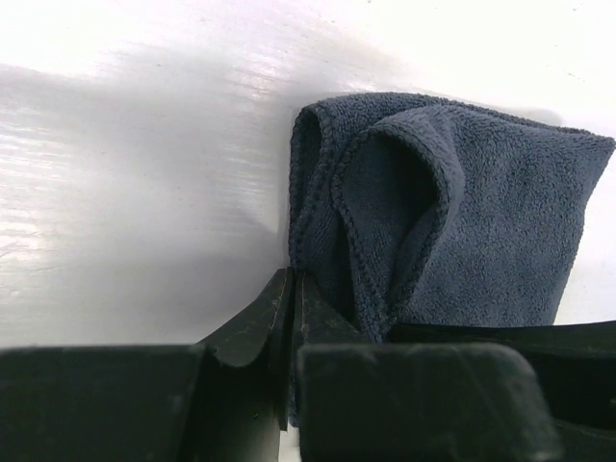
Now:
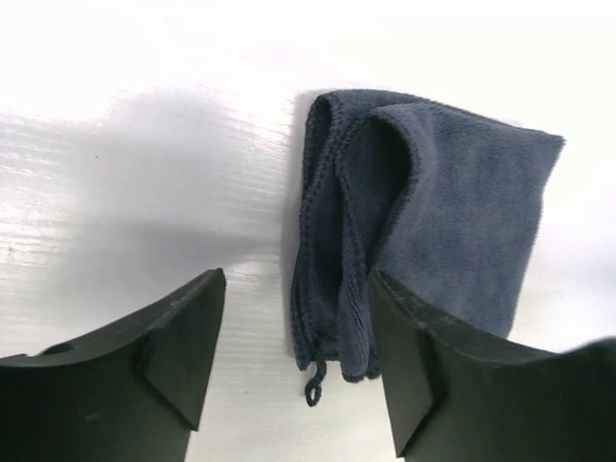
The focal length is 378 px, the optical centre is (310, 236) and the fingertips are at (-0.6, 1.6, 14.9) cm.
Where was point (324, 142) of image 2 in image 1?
[314, 167]
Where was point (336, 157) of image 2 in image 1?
[332, 184]
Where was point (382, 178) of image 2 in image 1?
[391, 201]
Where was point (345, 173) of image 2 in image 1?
[345, 203]
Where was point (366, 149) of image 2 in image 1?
[370, 169]
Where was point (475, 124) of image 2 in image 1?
[506, 129]
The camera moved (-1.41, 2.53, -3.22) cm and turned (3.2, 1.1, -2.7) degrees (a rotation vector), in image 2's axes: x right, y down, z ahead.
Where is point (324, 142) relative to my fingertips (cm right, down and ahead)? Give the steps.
Match in image 1: (314, 167)
Lens distortion: small
Without the rotation = (314, 167) rotated by (-3.2, -1.1, 2.7) degrees = (309, 189)
Parallax in y = 189 - 142 = 47 px
Pixels from centre = 189 - 236 = -47 px
Depth = (focal length · move down - pixels from centre · move ahead) / parallax = (378 · 2.53 - (-47) · (-3.22)) / 47 = (956.34 - 151.34) / 47 = 805 / 47 = 17.1 cm
Right of the camera = (x - centre x) · depth / focal length = (324 - 310) · 17.1 / 378 = 0.6 cm
Down from the camera = (y - centre y) · depth / focal length = (142 - 236) · 17.1 / 378 = -4.3 cm
From the fingertips = (right, down, depth) - fingertips = (0.6, -4.3, 17.1) - (-0.6, 1.6, 14.9) = (1.2, -5.9, 2.2) cm
Between the fingers? no
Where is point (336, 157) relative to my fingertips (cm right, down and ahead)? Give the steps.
Match in image 1: (332, 184)
Lens distortion: small
Without the rotation = (332, 184) rotated by (-3.2, -1.1, 2.7) degrees = (327, 206)
Parallax in y = 206 - 157 = 49 px
Pixels from centre = 206 - 236 = -30 px
Depth = (focal length · move down - pixels from centre · move ahead) / parallax = (378 · 2.53 - (-30) · (-3.22)) / 49 = (956.34 - 96.6) / 49 = 859.74 / 49 = 17.5 cm
Right of the camera = (x - centre x) · depth / focal length = (336 - 310) · 17.5 / 378 = 1.2 cm
Down from the camera = (y - centre y) · depth / focal length = (157 - 236) · 17.5 / 378 = -3.7 cm
From the fingertips = (right, down, depth) - fingertips = (1.2, -3.7, 17.5) - (-0.6, 1.6, 14.9) = (1.8, -5.3, 2.6) cm
Between the fingers? no
